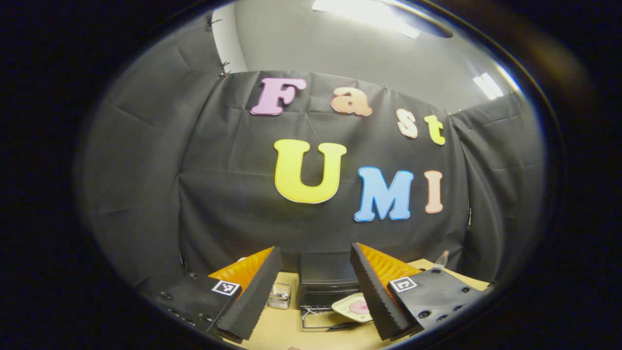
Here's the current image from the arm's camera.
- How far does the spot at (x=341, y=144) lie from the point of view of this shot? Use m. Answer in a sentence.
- The spot at (x=341, y=144) has a depth from the camera of 0.758 m.
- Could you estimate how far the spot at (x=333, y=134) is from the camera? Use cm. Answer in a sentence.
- The estimated depth of the spot at (x=333, y=134) from the camera is 76.6 cm.
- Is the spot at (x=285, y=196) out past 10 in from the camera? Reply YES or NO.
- YES
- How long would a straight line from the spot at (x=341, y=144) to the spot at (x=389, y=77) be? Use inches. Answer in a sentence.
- Measured point to point, the spot at (x=341, y=144) and the spot at (x=389, y=77) are 77.5 in apart.
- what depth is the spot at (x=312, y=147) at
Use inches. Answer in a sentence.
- In this image, the depth of the spot at (x=312, y=147) is roughly 29.3 in.
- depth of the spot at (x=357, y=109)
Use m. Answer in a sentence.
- Relative to the camera, the spot at (x=357, y=109) sits at a depth of 0.803 m.
